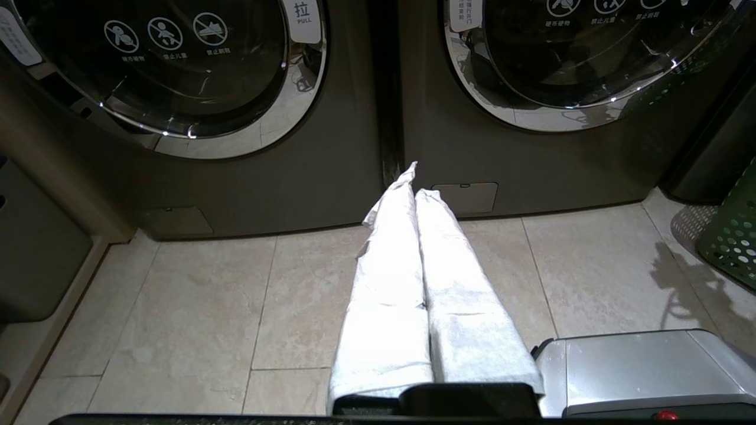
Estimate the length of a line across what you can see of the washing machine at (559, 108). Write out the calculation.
Physical size ≈ 66.6 cm
Edge pixels: (402, 108), (710, 108)
Size in the image = 710 - 402 = 308 px
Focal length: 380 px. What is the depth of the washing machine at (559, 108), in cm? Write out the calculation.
Depth = focal length · physical size / size in the image = 380 · 66.6 / 308 = 82.2 cm
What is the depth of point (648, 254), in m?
0.958
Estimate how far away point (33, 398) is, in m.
0.854
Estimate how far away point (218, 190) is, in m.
0.921
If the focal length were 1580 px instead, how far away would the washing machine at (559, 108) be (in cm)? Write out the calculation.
Depth = focal length · physical size / size in the image = 1580 · 66.6 / 308 = 341.6 cm
